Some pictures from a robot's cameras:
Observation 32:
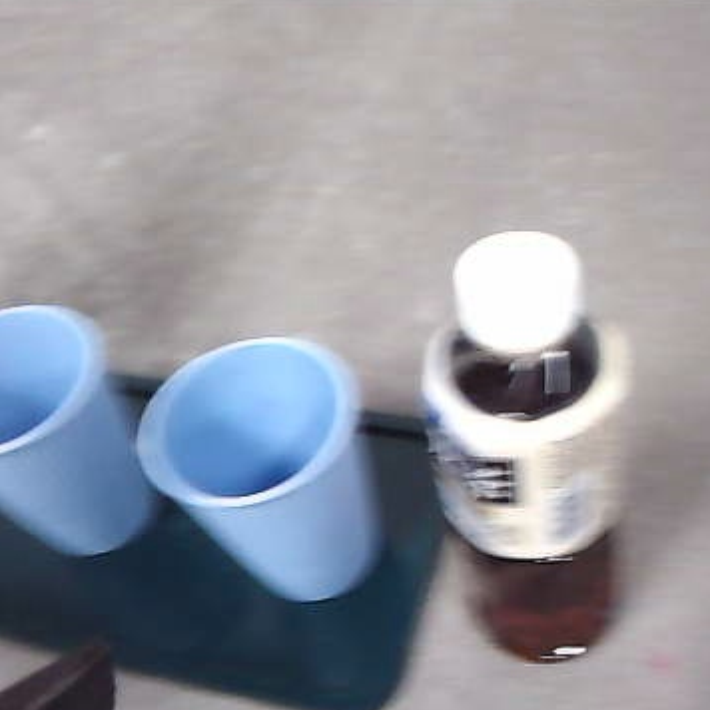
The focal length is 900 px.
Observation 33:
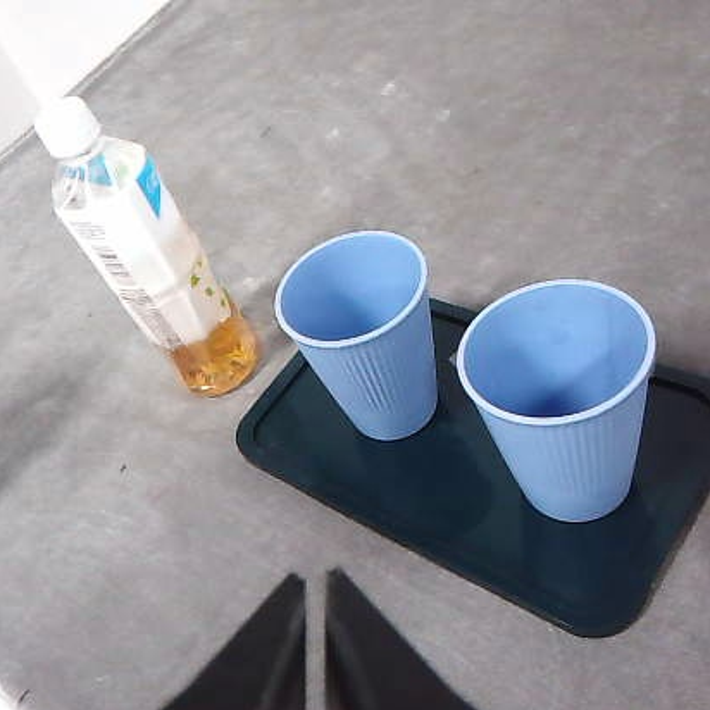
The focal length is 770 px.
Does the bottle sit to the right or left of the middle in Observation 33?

left

